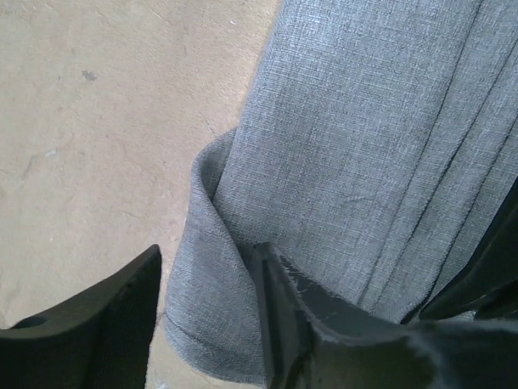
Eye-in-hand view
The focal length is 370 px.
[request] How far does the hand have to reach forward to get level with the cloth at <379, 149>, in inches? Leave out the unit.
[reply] 1.5
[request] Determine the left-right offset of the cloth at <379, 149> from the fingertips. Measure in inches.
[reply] right 2.8
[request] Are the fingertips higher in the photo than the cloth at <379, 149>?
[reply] no
